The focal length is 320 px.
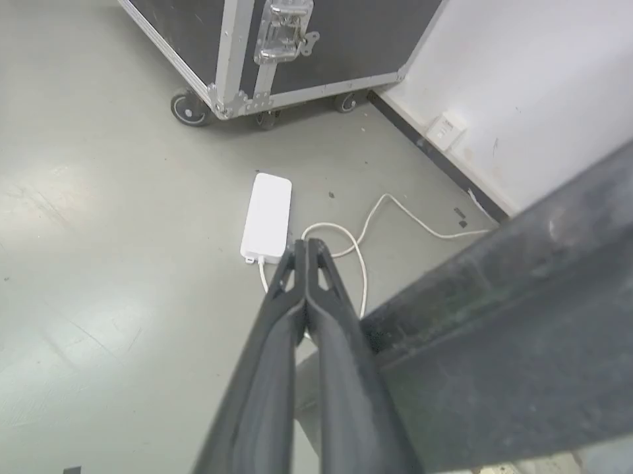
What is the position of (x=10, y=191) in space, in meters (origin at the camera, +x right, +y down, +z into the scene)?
(-0.646, -0.096, 0.640)

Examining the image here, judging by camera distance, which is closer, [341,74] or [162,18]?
[162,18]

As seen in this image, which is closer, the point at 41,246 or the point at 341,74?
the point at 41,246

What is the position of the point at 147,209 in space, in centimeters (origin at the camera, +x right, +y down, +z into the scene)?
(-38.5, -6.3, 72.0)

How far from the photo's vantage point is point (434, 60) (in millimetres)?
1040

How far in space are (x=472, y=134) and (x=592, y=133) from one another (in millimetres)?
313

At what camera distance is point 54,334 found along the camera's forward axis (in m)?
0.517

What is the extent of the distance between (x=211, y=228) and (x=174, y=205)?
10.8 cm

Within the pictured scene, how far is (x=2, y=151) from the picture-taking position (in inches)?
27.22

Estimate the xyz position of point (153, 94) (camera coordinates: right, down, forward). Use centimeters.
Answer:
(-51.4, -44.8, 97.9)

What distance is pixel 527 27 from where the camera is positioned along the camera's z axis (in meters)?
0.821

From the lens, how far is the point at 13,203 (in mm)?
628

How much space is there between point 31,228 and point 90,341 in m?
0.279

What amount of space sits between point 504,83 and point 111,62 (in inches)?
47.97

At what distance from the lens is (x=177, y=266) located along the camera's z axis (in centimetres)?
65.8

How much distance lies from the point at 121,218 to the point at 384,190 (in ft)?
2.396

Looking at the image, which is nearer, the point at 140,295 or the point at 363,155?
the point at 140,295

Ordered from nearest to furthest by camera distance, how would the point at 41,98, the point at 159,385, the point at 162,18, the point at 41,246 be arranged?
1. the point at 159,385
2. the point at 41,246
3. the point at 162,18
4. the point at 41,98

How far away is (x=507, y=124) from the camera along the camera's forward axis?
951mm

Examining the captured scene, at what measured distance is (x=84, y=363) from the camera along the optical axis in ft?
1.661

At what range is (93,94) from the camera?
2.932ft

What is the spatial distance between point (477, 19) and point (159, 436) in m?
1.242

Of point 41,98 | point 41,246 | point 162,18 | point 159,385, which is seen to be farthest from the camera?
point 41,98
